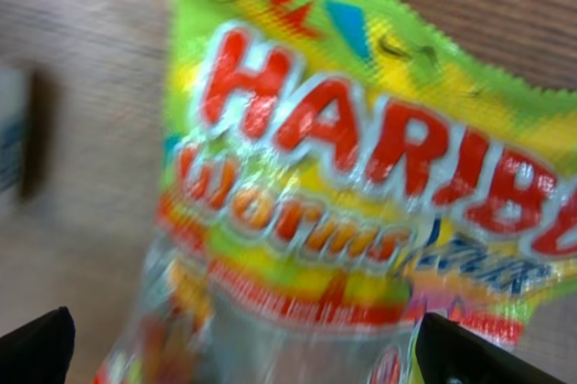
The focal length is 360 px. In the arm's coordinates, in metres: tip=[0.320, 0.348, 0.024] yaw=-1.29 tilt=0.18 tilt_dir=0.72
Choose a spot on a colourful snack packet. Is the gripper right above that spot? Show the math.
Colourful snack packet: at (382, 193)
Going straight down, the gripper lands at: (253, 263)
Gap right in the image ≈ 0.033 m
Gap up in the image ≈ 0.036 m
Image right, in the arm's axes = (cos(yaw), sin(yaw)) = (cos(-1.29), sin(-1.29)) = (0.277, -0.961)
Image up, in the arm's axes = (-sin(yaw), cos(yaw)) = (0.961, 0.277)
Move = gap right × image right + gap up × image up = 0.033 × (0.277, -0.961) + 0.036 × (0.961, 0.277) = (0.044, -0.022) m
Target = tip + move = (0.320, 0.348) + (0.044, -0.022) = (0.364, 0.326) m
Distance to move = √(0.044² + (-0.022)²) = 0.049 m
Lined up (within 0.02 m)? 0.049 ≥ 0.02, so no
